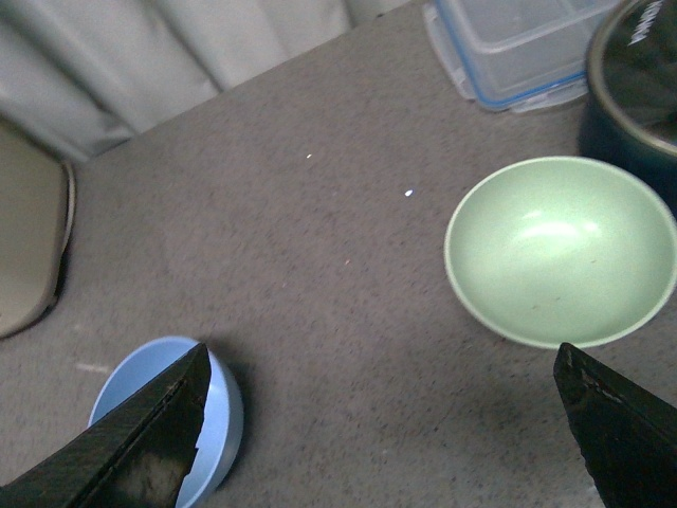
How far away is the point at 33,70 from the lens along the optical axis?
44.8cm

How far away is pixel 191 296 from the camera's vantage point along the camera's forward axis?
41.1cm

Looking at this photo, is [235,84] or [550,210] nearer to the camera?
[550,210]

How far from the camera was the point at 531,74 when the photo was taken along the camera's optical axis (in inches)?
13.43

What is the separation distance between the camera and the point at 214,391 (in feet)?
1.146

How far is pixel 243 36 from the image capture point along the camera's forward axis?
478 millimetres

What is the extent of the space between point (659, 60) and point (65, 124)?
0.596 metres

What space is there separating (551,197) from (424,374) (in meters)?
0.159

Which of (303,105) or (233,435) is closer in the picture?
(233,435)

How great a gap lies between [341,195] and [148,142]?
0.307 metres

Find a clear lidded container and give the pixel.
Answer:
(519, 43)

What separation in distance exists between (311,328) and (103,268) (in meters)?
0.281

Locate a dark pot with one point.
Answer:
(640, 86)

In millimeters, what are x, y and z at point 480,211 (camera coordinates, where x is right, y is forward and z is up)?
(103, 305, 35)

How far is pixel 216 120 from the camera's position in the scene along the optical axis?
1.700 ft

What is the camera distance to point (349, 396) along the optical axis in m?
0.318

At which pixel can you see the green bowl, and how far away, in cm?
(562,251), 30.4 cm

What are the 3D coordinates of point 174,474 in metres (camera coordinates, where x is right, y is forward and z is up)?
(-0.033, 0.083, -0.043)

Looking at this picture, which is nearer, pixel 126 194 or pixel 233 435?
pixel 233 435

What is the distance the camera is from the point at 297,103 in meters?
0.479
